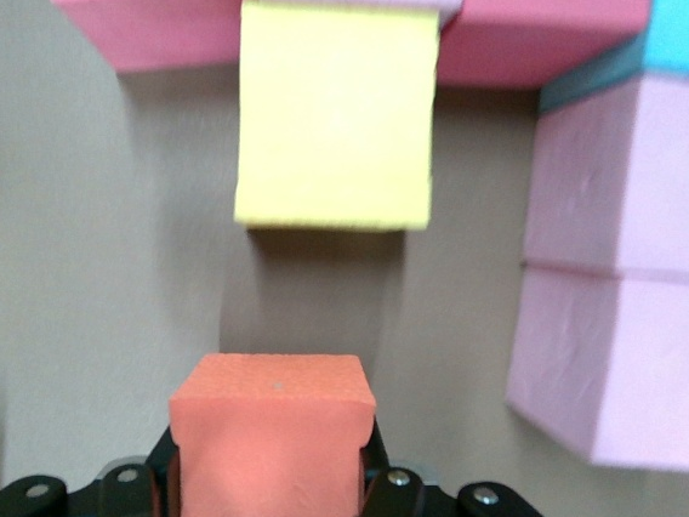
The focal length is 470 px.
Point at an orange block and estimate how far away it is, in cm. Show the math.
Position in the image: (269, 430)
Edge pixels: (180, 455), (359, 457)
Size in pixels = √((359 − 180)² + (457 − 455)²) = 179 px
Real size ≈ 4.8 cm
Distance = focal length × real size ÷ size in pixels = 470 × 4.8 ÷ 179 = 12.6 cm
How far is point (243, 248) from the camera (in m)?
0.200
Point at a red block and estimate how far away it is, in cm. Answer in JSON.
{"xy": [523, 29], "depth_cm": 14.8}
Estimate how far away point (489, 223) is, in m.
0.206
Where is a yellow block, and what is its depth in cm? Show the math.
Position in the image: (337, 79)
Edge pixels: (332, 228), (340, 6)
Size in pixels = √((340 − 332)² + (228 − 6)²) = 222 px
Real size ≈ 6.5 cm
Distance = focal length × real size ÷ size in pixels = 470 × 6.5 ÷ 222 = 13.8 cm
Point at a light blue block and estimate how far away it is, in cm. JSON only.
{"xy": [658, 49], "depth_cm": 14.7}
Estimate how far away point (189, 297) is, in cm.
20.0
